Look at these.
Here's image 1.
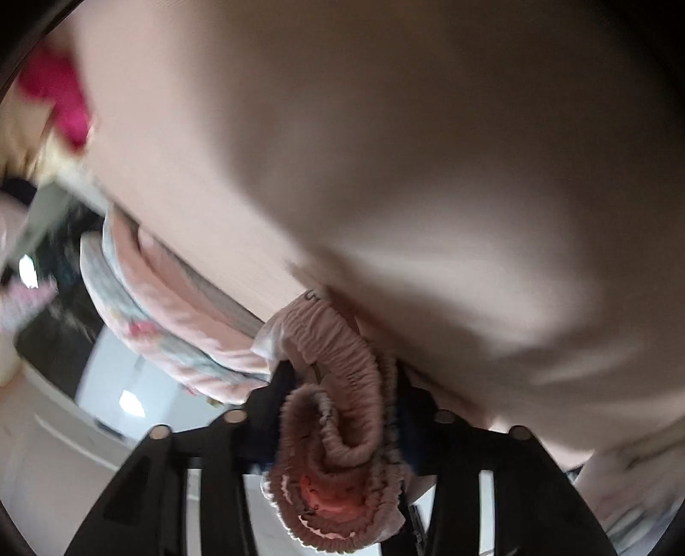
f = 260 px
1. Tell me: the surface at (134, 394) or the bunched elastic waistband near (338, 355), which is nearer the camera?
The bunched elastic waistband near (338, 355).
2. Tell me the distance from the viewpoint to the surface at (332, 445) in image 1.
8.1 cm.
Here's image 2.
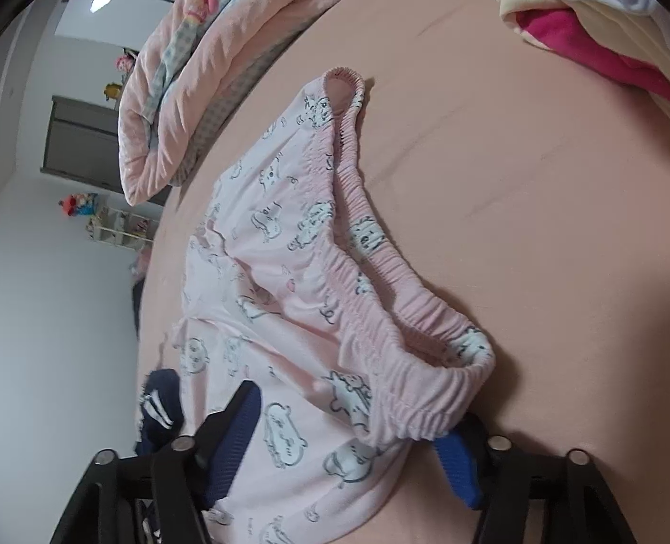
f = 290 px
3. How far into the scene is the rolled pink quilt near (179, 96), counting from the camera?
52.0 cm.
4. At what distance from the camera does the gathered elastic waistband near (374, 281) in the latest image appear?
12.4 cm.
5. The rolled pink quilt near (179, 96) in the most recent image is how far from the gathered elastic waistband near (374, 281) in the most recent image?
68.7 cm.
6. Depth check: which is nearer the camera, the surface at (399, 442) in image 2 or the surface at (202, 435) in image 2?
The surface at (202, 435) in image 2.
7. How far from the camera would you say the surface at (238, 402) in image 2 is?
9.0 cm.
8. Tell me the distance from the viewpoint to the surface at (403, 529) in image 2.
8.2 cm.
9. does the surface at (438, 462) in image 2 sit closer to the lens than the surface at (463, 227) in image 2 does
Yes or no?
Yes.
